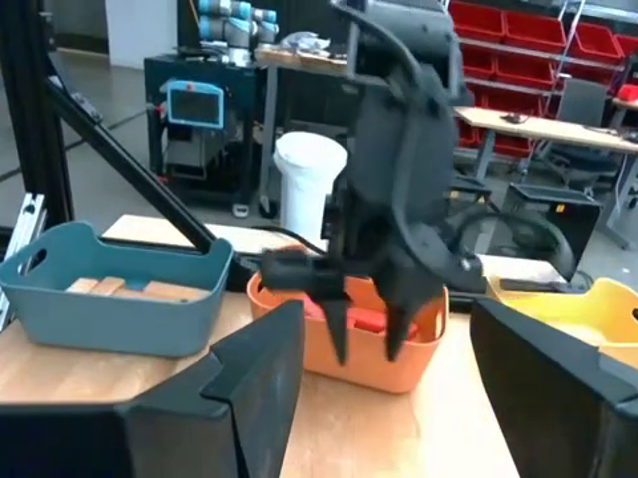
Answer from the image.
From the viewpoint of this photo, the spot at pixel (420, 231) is 28 centimeters away.
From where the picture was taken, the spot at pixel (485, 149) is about 304 centimeters away.
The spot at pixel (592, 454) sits 6 centimeters from the camera.
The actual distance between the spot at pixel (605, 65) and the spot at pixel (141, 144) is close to 415 centimeters.
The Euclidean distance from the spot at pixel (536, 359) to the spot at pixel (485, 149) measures 326 centimeters.
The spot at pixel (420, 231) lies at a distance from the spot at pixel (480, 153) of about 309 centimeters.
